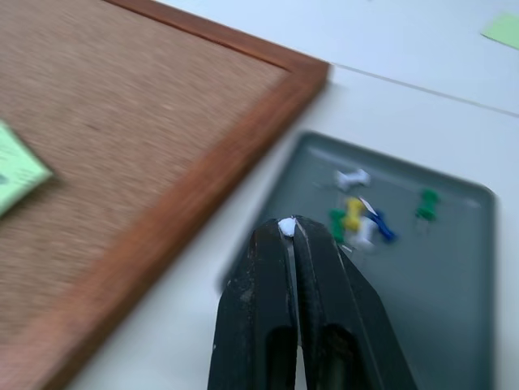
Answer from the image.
Input: Estimate depth: pixel (x=178, y=86).
Output: about 17.8 cm
Input: Now find how far pixel (x=178, y=86) is from pixel (x=255, y=272).
Output: about 14.0 cm
Input: Please tell me whether pixel (x=255, y=127) or pixel (x=255, y=272) is farther from the camera.
Output: pixel (x=255, y=127)
Input: Which is closer: pixel (x=181, y=99), pixel (x=94, y=40)?
Output: pixel (x=181, y=99)
Input: Give the depth of pixel (x=194, y=86) relative to the camera.
Output: about 17.8 cm
